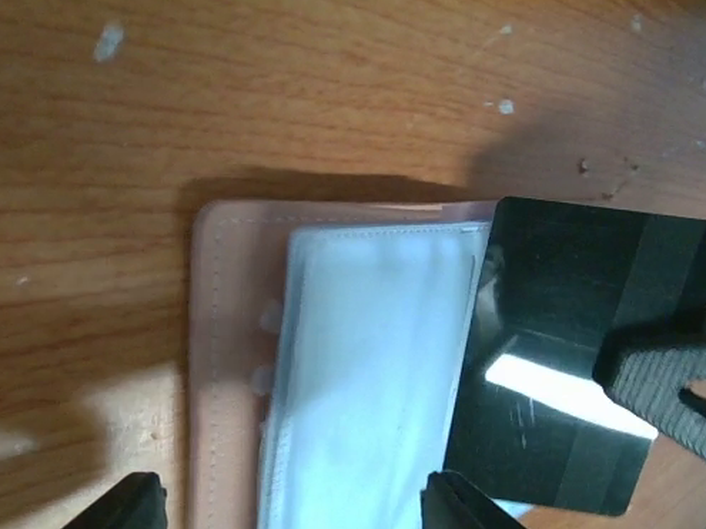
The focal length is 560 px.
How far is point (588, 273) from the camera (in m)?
0.136
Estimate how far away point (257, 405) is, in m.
0.119
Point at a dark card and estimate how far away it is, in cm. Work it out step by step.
Position in the image: (575, 275)
Endpoints: (557, 507), (616, 210)
Size in pixels = √((616 − 557)² + (507 − 210)²) = 303 px
Real size ≈ 8.1 cm
Distance from the camera = focal length × real size / size in pixels = 560 × 8.1 / 303 = 15.0 cm
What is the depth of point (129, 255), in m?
0.095
